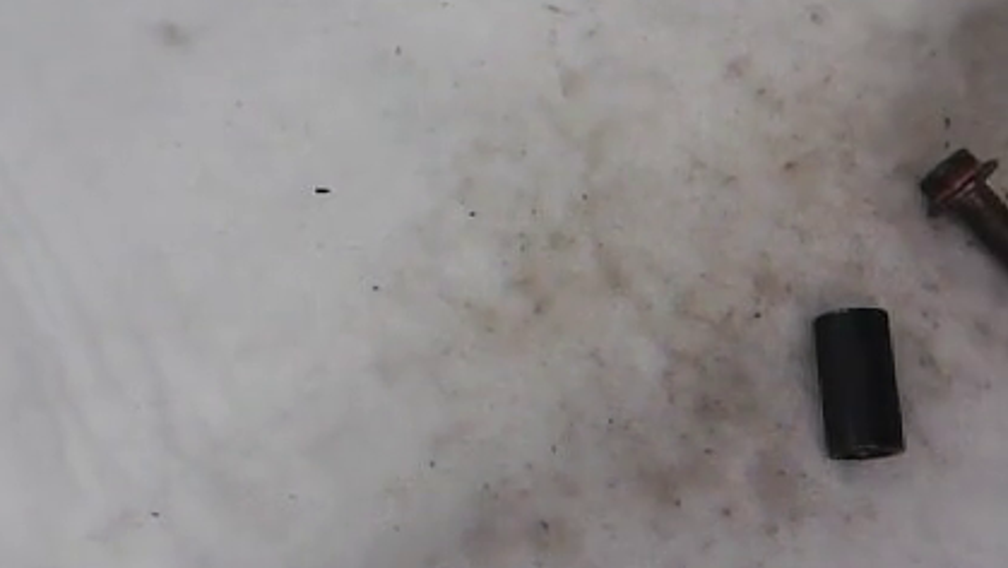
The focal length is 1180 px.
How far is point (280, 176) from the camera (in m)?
0.29
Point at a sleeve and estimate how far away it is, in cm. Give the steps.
Pixel: (857, 381)
Opposite edges: (848, 310), (866, 458)
Span in pixels = sqrt((866 - 848)**2 + (458 - 310)**2) = 149 px
Physical span ~ 3.5 cm
Depth = focal length * physical span / span in pixels = 1180 * 3.5 / 149 = 27.7 cm
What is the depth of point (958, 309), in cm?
29.8
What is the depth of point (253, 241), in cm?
28.3
